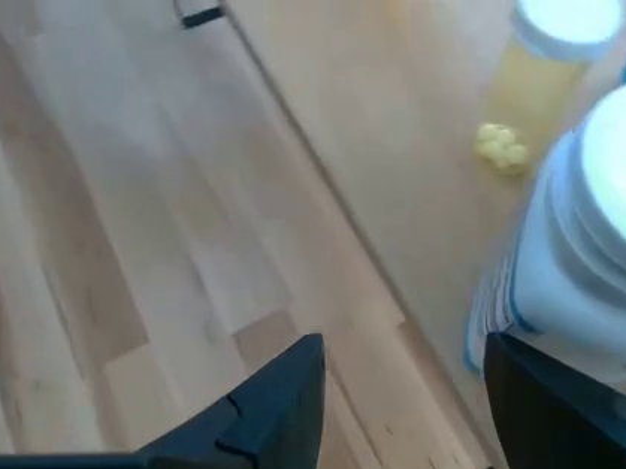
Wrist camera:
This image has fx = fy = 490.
Which side of the image should the yellow bottle move toward to become horizontally centred?
[A] left [B] right
Answer: A
In the photo, which way is toward the yellow bottle for the gripper, vertically speaking?
[A] up [B] down
Answer: A
